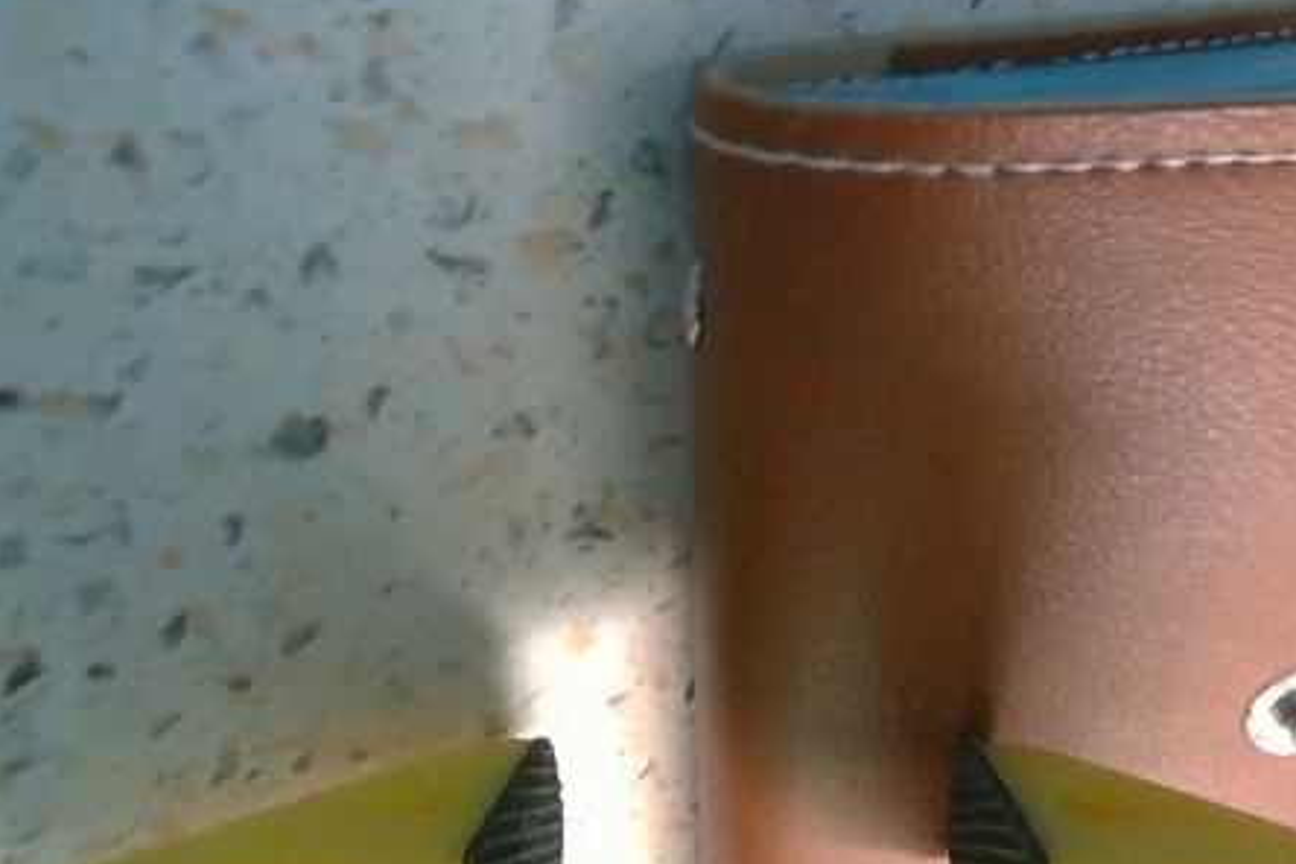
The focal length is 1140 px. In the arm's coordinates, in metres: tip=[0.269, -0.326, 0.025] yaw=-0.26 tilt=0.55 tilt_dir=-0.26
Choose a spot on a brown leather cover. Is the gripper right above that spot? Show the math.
Brown leather cover: pixel (1107, 418)
Spot straight below the gripper: (756, 798)
Offset right in the picture ≈ 0.018 m
Offset up in the picture ≈ 0.037 m
Picture right, in the arm's axes = (cos(yaw), sin(yaw)) = (cos(-0.26), sin(-0.26)) = (0.966, -0.257)
Picture up, in the arm's axes = (-sin(yaw), cos(yaw)) = (0.257, 0.966)
Move = offset right × picture right + offset up × picture up = 0.018 × (0.966, -0.257) + 0.037 × (0.257, 0.966) = (0.027, 0.031) m
New position = tip + move = (0.269, -0.326) + (0.027, 0.031) = (0.296, -0.295) m
Distance to move = √(0.027² + 0.031²) = 0.041 m
Lined up (within 0.02 m)? 0.041 ≥ 0.02, so no
